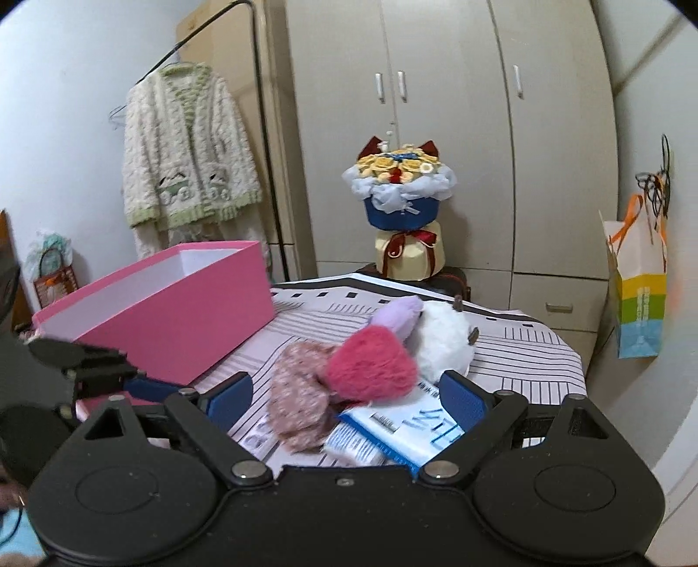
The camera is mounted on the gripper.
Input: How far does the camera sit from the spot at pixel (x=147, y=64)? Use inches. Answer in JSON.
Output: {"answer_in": 46.8}
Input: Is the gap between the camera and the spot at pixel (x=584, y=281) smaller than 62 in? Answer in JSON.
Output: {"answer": true}
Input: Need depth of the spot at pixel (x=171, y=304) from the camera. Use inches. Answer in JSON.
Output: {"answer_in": 11.6}
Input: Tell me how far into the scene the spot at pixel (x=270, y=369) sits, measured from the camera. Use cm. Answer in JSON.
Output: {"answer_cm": 34.6}
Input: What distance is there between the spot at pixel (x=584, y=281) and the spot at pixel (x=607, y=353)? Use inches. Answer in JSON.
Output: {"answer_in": 9.8}
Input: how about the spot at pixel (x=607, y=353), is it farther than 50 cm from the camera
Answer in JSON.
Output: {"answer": true}
